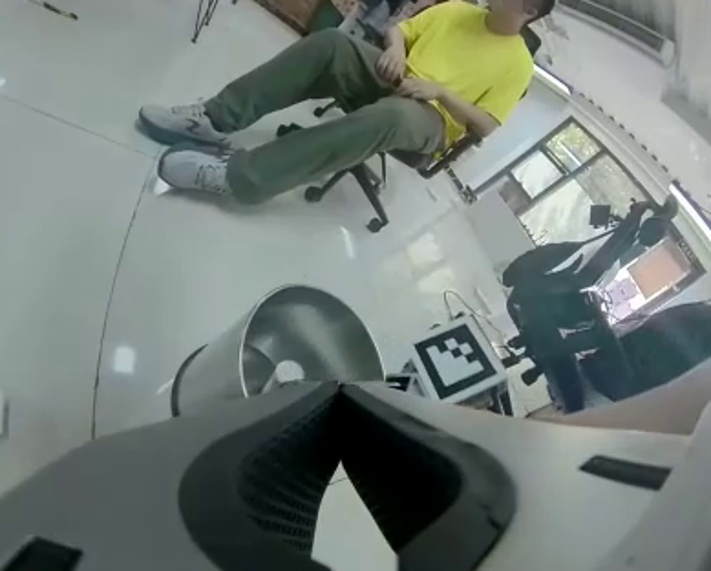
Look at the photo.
Prompt: Say the depth of point (571, 257).
Response: ~41.7 inches

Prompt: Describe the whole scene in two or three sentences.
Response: A gripper with black fingers is in the foreground of a tilted view of a bright room with a glossy pale floor. A person sits on a wheeled office chair, and a metal container and a box with a black-and-white square marker are near the gripper. Windows and dark equipment can be seen on the right.

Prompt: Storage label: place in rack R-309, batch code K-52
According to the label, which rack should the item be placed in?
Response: Rack R-309

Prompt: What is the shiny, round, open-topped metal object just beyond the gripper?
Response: A metal bin or container

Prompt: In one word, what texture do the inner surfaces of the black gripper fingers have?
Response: Ribbed

Prompt: Is the yellow shirt near (463, 66) out past 20 inches from the camera? Reply YES or NO.
Response: YES

